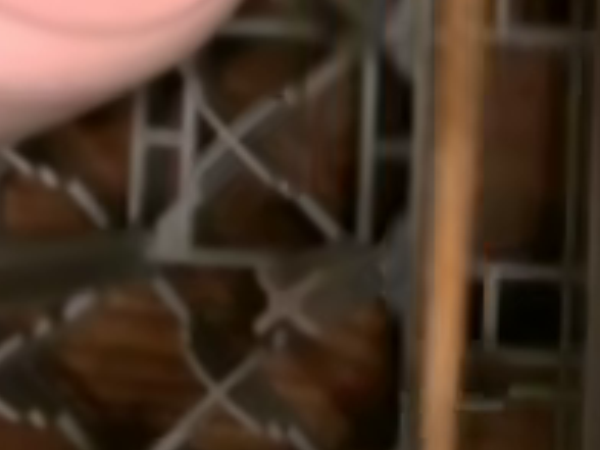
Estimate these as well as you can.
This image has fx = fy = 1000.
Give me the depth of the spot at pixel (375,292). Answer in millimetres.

229 millimetres

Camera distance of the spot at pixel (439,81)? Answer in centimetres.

21.8 centimetres

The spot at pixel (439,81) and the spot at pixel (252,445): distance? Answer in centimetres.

9.8 centimetres

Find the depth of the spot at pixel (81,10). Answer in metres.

0.154 metres

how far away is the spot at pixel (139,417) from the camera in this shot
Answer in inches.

9.8 inches

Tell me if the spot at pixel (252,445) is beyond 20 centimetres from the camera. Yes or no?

yes

